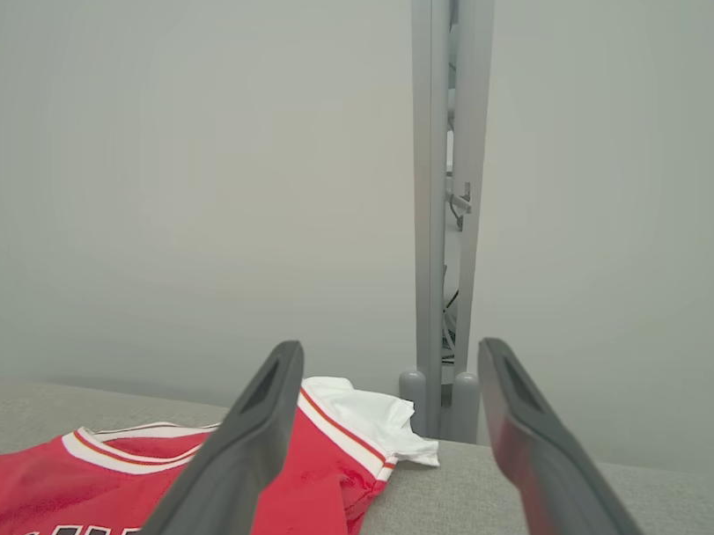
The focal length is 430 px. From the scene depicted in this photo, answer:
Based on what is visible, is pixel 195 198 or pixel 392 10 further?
pixel 195 198

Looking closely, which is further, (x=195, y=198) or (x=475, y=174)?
(x=195, y=198)

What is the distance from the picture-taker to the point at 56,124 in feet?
2.03

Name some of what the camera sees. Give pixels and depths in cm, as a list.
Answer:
- post (436, 183): 49.4 cm

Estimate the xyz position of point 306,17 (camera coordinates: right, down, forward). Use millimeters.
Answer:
(-51, -256, 475)

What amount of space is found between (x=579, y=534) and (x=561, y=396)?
55.0 cm

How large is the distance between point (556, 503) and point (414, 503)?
241mm

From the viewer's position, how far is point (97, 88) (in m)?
0.58

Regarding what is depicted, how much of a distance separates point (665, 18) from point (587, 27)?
6.4 cm

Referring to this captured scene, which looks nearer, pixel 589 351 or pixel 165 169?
pixel 589 351

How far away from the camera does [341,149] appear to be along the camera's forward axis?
51.2cm

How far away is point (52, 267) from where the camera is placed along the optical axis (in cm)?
72.3

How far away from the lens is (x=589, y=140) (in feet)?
1.42

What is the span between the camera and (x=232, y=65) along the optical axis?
517mm

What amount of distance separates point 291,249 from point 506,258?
0.27 m

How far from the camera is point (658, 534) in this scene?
0.764ft

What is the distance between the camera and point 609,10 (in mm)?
392

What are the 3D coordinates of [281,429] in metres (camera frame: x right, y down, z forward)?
(-0.015, 0.032, 0.084)
